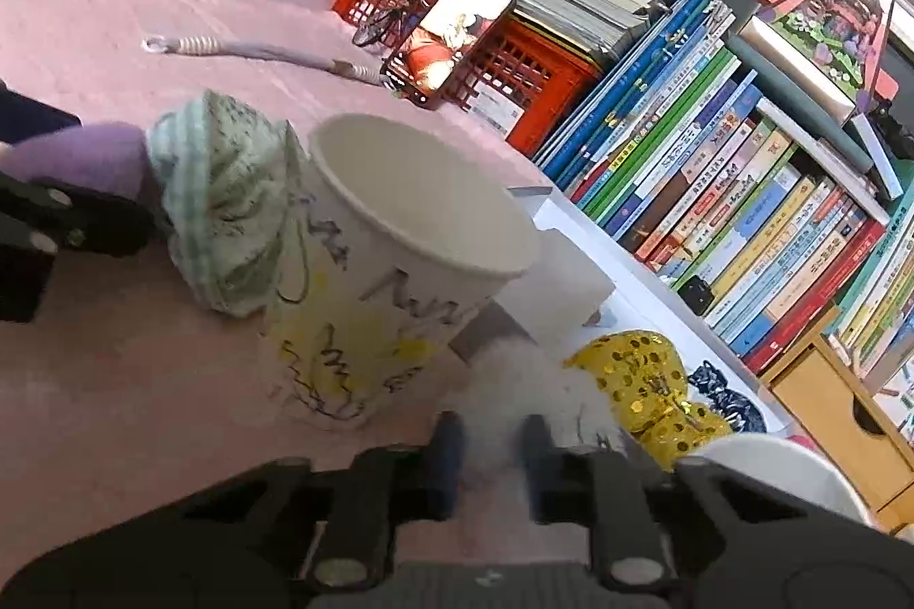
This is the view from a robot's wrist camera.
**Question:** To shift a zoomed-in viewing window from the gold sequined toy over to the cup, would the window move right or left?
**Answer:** left

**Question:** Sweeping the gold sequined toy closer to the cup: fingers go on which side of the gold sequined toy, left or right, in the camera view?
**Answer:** right

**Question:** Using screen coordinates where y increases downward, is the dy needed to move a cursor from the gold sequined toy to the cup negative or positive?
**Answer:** negative

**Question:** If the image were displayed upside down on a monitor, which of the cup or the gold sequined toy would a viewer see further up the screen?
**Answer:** the gold sequined toy

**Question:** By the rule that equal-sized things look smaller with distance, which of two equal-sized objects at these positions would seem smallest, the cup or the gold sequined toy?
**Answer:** the gold sequined toy

